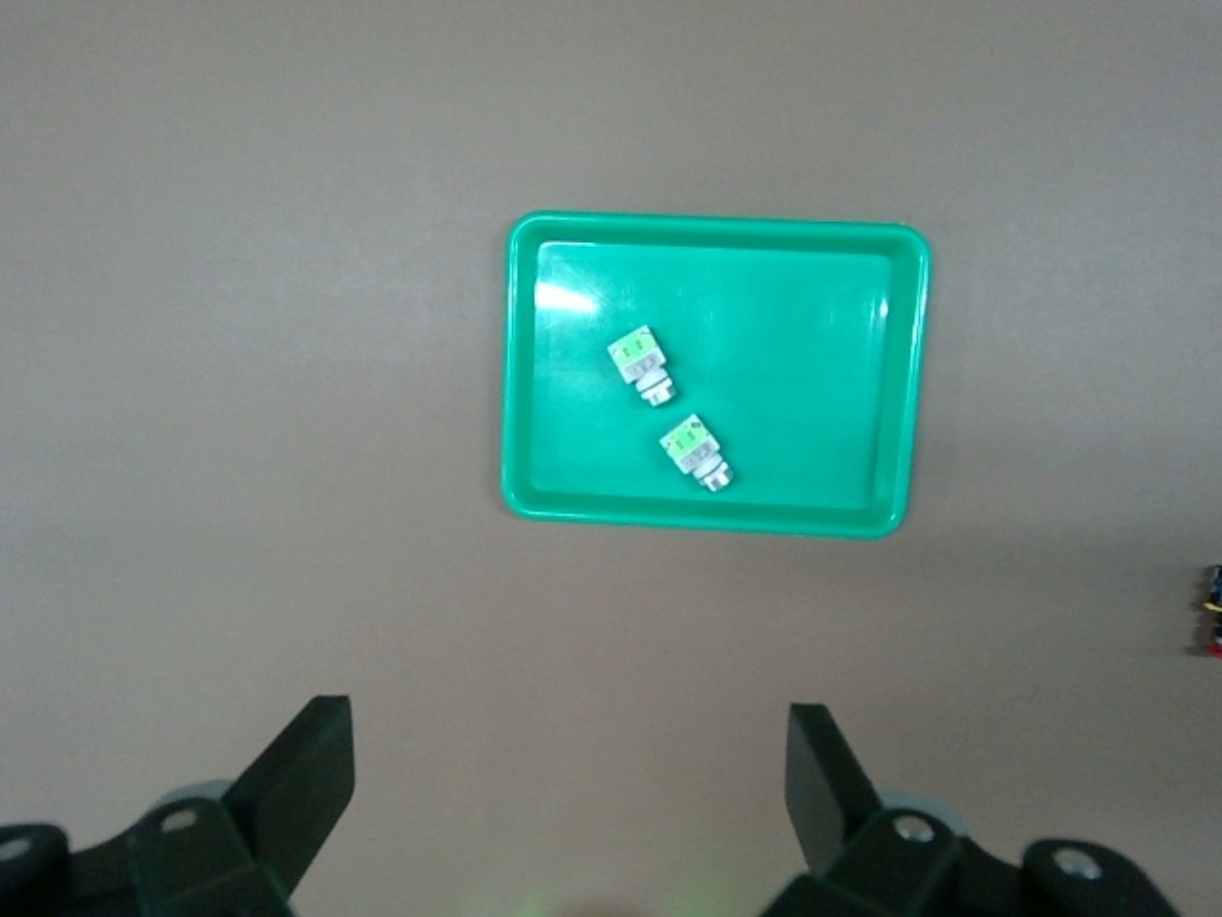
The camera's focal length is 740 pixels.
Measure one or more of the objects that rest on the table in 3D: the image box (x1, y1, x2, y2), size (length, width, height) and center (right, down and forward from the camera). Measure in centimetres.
green plastic tray: [502, 212, 930, 537]; [33.6, 25.1, 2.2]; [8.1, -6.7, 61.6] cm

